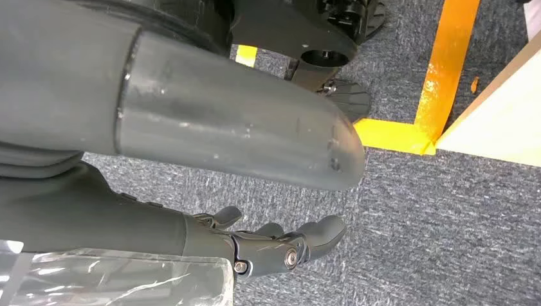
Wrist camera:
Of pixel (446, 211) and pixel (321, 203), the camera is closer to pixel (446, 211).
Measured in 3D, the distance from pixel (478, 179) to pixel (446, 211) is 8.6 cm.
The range from the camera to pixel (377, 94) is 61.1 cm.
In camera coordinates, pixel (360, 126) has a depth of 62.4 cm.
